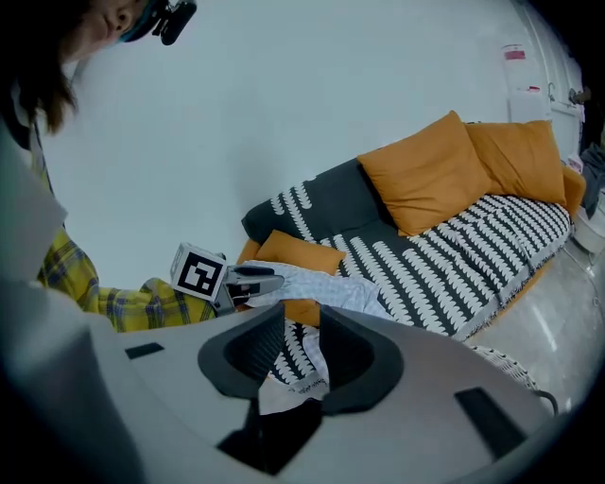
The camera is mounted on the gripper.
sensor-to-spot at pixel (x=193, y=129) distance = 45.9 centimetres
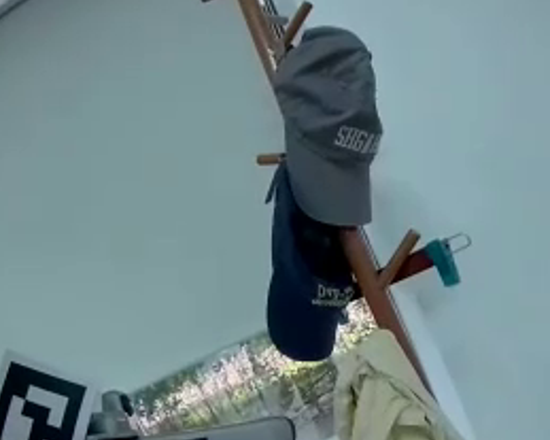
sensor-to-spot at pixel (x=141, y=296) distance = 76.8 centimetres
